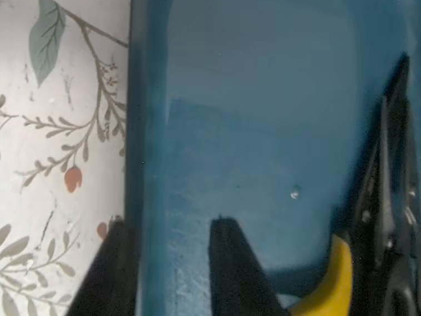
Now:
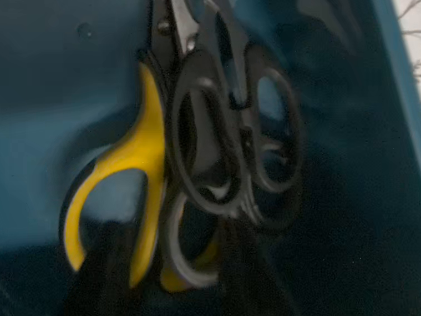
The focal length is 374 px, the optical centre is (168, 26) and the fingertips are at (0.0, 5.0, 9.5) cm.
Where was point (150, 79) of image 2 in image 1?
[347, 256]
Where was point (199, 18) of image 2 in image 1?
[398, 221]
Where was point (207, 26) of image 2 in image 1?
[404, 232]
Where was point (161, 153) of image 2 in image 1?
out of view
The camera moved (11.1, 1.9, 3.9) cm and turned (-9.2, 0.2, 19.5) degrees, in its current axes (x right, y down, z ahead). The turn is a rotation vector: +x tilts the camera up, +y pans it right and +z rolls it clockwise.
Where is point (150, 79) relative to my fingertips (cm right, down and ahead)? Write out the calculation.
Match in image 1: (347, 256)
Lens distortion: small
With the camera's turn undone = (347, 256) rotated by (9.2, -0.2, -19.5) degrees = (386, 115)
Shift in x = 386 − 150 = 236 px
Pixels from centre = 386 − 168 = 218 px
Depth = (focal length × move right − pixels from centre × move ahead) ÷ shift = (374 × 11.1 − 218 × 3.9) ÷ 236 = (4151.4 − 850.2) ÷ 236 = 3301.2 ÷ 236 = 14.0 cm
Right of the camera ≈ -0.7 cm
Down from the camera ≈ 1.8 cm
From the fingertips = (right, down, depth) − fingertips = (-0.7, 1.8, 14.0) − (0.0, 5.0, 9.5) = (-0.7, -3.2, 4.5) cm
Between the fingers? no
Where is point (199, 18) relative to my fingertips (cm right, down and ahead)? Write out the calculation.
Match in image 1: (398, 221)
Lens distortion: small
With the camera's turn undone = (398, 221) rotated by (9.2, -0.2, -19.5) degrees = (424, 70)
Shift in x = 424 − 199 = 225 px
Pixels from centre = 424 − 168 = 256 px
Depth = (focal length × move right − pixels from centre × move ahead) ÷ shift = (374 × 11.1 − 256 × 3.9) ÷ 225 = (4151.4 − 998.4) ÷ 225 = 3153 ÷ 225 = 14.0 cm
Right of the camera = (x − centre x) × depth ÷ focal length = (199 − 168) × 14.0 ÷ 374 = 1.2 cm
Down from the camera = (y − centre y) × depth ÷ focal length = (18 − 26) × 14.0 ÷ 374 = -0.3 cm
From the fingertips = (right, down, depth) − fingertips = (1.2, -0.3, 14.0) − (0.0, 5.0, 9.5) = (1.2, -5.3, 4.5) cm
Between the fingers? no
